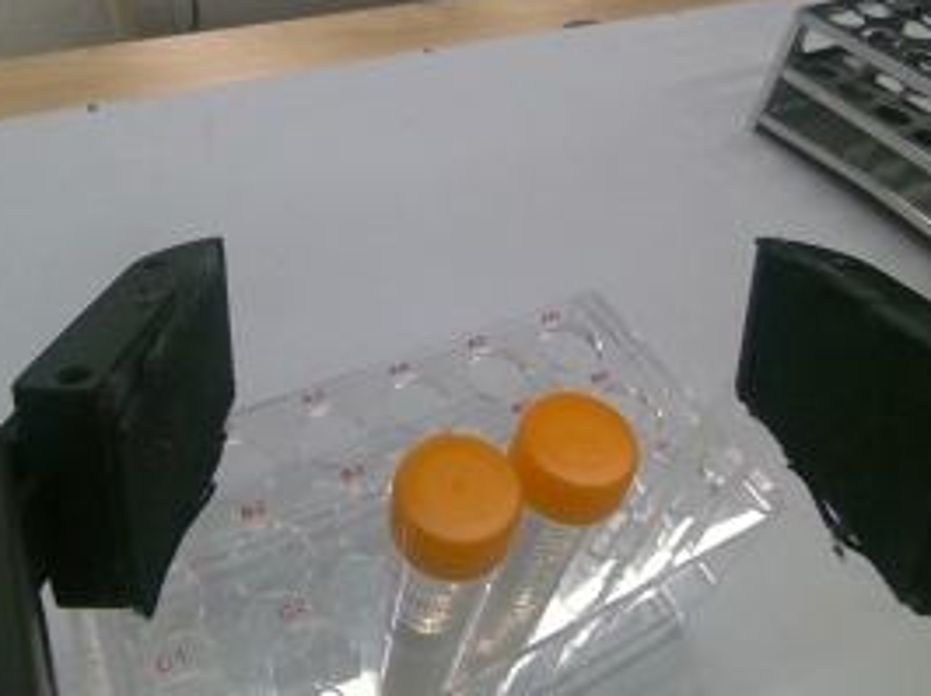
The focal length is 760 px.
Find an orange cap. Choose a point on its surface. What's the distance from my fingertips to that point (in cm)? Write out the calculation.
Where the fingertips would meet: at (476, 290), depth ≈ 11.2 cm
Orange cap: at (453, 501), depth ≈ 11.8 cm
Ahead = object depth − fingertip depth = 11.8 − 11.2 = 0.6 cm
Right of the fingertips ≈ -0.3 cm
Down from the fingertips ≈ 3.3 cm
Distance = √(ahead² + right² + down²) = √(0.6² + (-0.3)² + 3.3²) = 3.4 cm
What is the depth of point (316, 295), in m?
0.315
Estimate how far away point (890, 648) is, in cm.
22.9
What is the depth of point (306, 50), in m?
0.495
